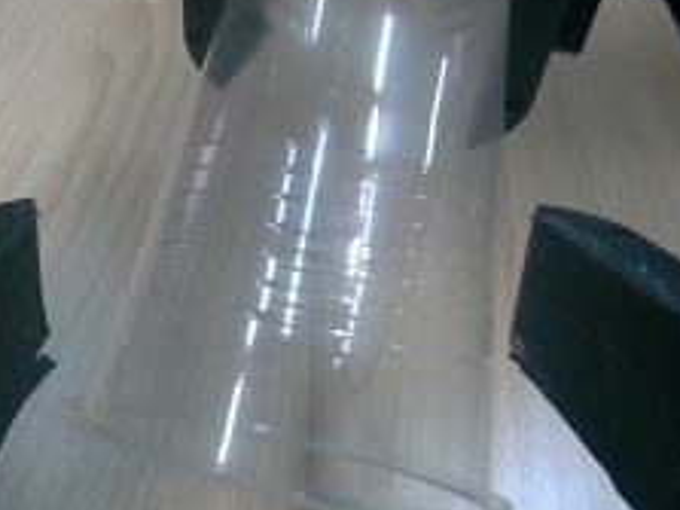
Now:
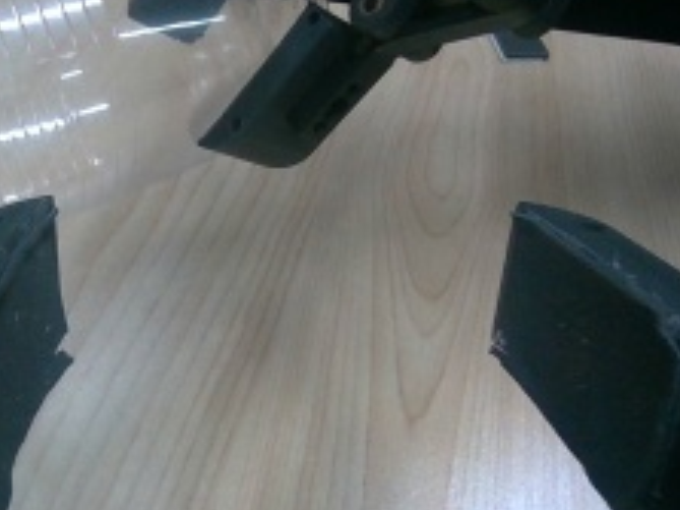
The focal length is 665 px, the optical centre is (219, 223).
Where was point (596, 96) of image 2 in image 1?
hidden
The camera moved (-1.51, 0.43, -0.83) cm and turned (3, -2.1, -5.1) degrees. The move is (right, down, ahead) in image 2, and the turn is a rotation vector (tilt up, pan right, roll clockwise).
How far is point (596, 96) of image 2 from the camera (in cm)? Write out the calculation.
Same point in image 1: hidden, so can't triangulate
Depth by eye ≈ 29.9 cm
